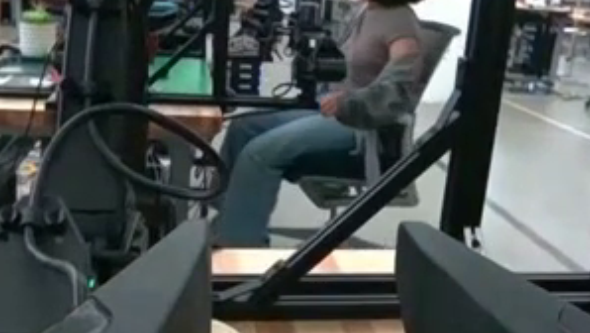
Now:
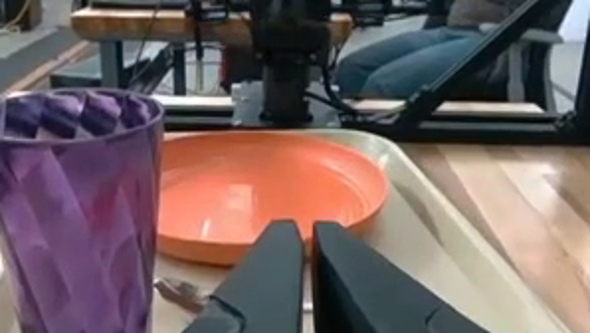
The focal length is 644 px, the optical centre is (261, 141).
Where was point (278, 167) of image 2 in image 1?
out of view
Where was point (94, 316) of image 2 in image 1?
out of view
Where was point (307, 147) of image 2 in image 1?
out of view
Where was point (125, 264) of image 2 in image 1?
out of view
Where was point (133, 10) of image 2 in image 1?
out of view
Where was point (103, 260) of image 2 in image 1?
out of view
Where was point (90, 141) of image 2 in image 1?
out of view
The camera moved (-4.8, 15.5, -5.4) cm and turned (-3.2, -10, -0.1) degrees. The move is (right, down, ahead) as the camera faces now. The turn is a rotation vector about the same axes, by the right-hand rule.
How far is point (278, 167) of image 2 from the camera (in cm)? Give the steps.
Match in image 1: out of view, so can't triangulate
Estimated depth ≈ 61.2 cm
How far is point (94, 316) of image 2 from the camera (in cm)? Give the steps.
Match in image 1: out of view, so can't triangulate
Estimated depth ≈ 29.7 cm
